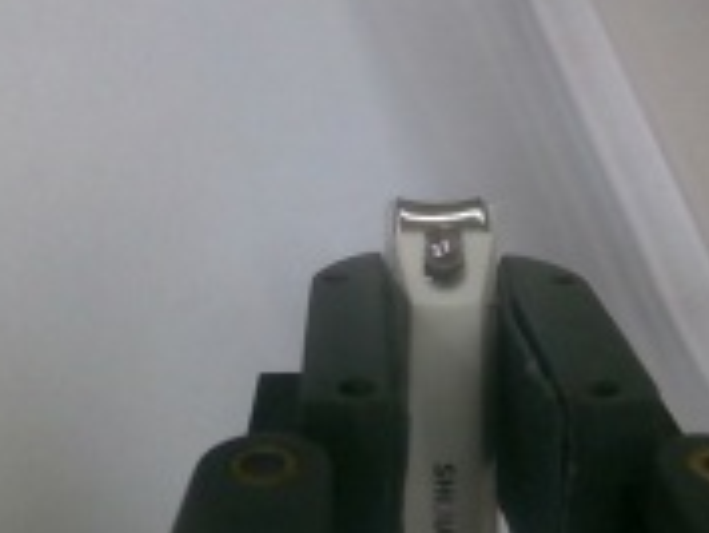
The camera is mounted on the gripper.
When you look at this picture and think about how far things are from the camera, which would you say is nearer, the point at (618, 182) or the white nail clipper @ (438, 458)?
the white nail clipper @ (438, 458)

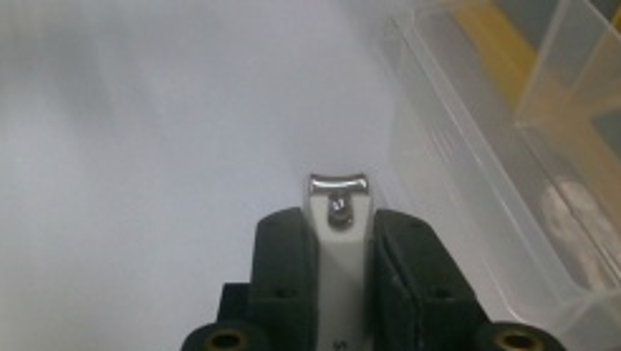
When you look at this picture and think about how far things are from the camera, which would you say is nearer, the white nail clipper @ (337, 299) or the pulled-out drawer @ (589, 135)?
the white nail clipper

